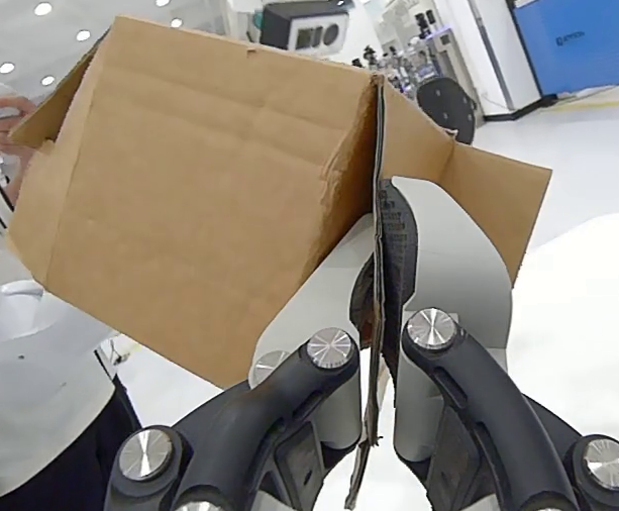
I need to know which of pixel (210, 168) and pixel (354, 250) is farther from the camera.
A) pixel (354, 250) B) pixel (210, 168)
B
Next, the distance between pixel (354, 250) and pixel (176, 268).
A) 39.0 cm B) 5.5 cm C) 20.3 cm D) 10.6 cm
B
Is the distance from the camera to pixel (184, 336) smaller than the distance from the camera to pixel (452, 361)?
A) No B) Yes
A
